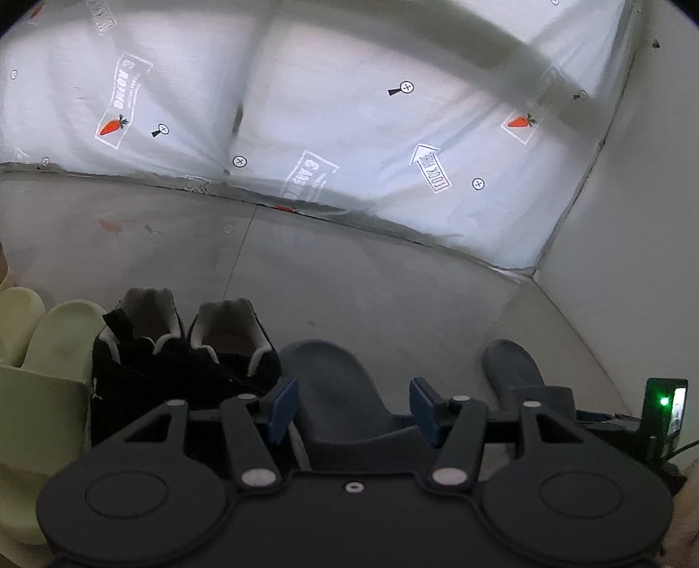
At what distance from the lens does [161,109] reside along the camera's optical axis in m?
0.499

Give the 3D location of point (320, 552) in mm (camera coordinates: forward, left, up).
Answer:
(41, 6, -41)

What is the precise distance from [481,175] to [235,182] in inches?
22.30

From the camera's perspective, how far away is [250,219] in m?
0.593

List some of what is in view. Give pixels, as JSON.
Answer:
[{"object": "black sneakers", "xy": [184, 350]}]

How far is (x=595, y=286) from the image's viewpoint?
66.6cm

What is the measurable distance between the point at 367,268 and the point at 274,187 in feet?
0.937

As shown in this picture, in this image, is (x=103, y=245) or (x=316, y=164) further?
(x=316, y=164)

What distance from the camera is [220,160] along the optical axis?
1.979ft

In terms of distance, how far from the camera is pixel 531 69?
1.705ft

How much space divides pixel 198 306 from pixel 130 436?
0.331 metres

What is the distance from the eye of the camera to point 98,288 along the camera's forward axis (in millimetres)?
324

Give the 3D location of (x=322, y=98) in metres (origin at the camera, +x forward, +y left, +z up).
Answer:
(0.554, 0.064, 0.404)

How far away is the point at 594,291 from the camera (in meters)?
0.668

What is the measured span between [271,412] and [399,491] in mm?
57

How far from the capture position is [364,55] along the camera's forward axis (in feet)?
1.644

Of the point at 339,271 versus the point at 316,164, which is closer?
the point at 339,271

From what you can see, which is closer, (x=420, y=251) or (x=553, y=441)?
(x=553, y=441)
